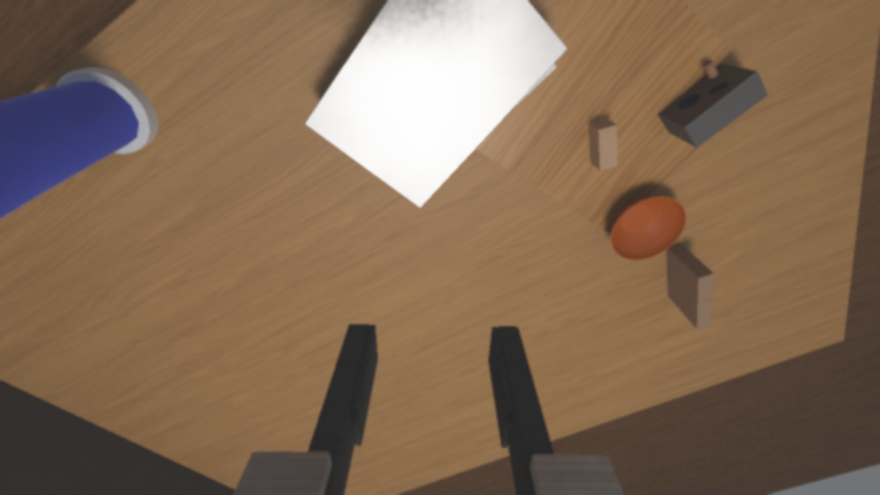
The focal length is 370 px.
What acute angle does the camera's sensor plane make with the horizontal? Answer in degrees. 34 degrees
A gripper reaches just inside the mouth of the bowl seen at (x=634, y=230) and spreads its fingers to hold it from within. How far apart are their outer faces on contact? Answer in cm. 10 cm
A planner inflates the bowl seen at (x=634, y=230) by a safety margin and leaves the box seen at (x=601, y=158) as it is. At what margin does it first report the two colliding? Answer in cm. 7 cm
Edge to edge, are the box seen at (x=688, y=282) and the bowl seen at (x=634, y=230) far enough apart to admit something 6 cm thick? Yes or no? no
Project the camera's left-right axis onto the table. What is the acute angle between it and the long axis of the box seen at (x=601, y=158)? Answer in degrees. 74 degrees
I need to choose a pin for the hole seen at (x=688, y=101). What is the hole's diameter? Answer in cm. 2 cm
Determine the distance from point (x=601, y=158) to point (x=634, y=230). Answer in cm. 16 cm
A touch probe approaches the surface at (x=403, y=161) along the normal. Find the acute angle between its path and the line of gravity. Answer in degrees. 0 degrees
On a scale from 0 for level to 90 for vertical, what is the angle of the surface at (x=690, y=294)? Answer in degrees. 89 degrees
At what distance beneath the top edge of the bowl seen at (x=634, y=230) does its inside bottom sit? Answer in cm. 3 cm
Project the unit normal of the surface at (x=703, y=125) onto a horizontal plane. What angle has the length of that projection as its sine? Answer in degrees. 1 degree
